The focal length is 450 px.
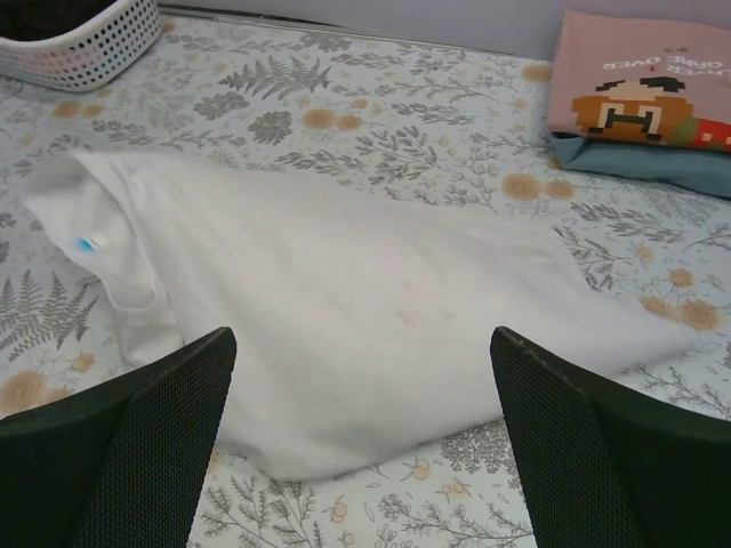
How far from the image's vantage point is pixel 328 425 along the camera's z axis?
1.082 ft

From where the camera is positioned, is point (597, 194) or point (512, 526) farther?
point (597, 194)

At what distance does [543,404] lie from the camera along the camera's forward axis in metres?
0.105

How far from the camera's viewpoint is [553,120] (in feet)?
1.530

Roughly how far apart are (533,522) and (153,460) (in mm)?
92

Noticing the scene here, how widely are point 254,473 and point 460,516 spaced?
0.161 meters

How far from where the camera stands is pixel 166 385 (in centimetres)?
9.8

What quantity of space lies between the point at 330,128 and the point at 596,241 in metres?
0.329

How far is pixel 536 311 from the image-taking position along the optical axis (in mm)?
352

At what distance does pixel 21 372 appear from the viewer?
409 mm

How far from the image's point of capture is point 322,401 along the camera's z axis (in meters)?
0.328

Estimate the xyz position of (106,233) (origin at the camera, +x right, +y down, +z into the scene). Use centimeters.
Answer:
(-21.1, -3.7, 36.2)

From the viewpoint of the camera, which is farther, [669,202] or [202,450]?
[669,202]

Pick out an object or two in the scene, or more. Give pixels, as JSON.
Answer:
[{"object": "blue tag", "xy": [85, 242]}]

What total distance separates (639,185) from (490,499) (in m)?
0.358

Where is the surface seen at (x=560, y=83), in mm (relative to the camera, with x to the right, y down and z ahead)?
(216, -217, 495)

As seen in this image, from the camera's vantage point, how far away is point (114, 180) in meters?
0.360

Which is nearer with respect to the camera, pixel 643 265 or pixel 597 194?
pixel 643 265
